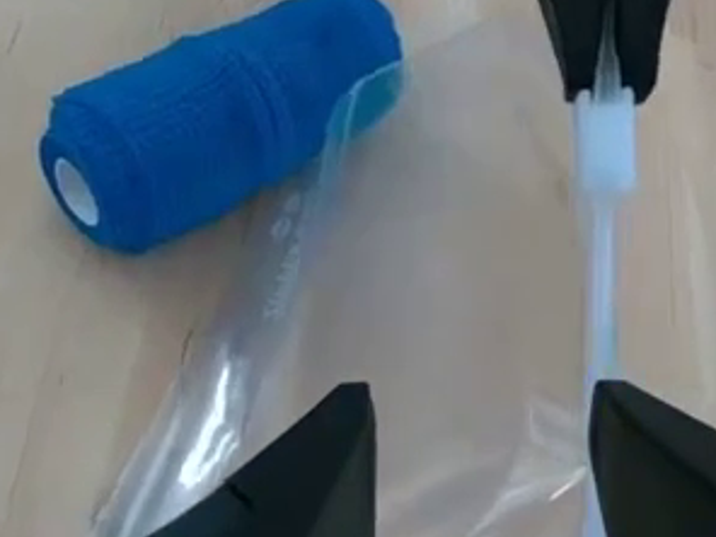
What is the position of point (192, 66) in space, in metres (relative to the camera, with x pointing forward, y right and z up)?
(0.203, -0.042, 0.051)

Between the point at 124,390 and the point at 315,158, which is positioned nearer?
the point at 124,390

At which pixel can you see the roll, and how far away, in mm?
(223, 112), 202 mm

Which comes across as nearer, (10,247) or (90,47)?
(10,247)

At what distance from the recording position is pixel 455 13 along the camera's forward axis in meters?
0.301

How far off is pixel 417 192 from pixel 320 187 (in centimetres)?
3.3

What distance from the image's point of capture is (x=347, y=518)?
79 mm

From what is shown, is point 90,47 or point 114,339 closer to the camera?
point 114,339

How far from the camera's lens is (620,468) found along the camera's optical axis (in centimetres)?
9.1

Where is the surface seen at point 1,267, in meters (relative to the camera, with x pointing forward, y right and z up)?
(0.214, -0.094, 0.000)

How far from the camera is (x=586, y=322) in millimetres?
253

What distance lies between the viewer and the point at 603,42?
11.0 cm

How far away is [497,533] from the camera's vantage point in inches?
8.43

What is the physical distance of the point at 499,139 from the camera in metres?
0.278

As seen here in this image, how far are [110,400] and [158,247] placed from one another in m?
0.046

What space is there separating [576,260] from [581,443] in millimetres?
65

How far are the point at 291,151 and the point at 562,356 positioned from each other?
4.20 inches

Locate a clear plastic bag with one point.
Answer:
(439, 347)

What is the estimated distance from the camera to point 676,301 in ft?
0.875
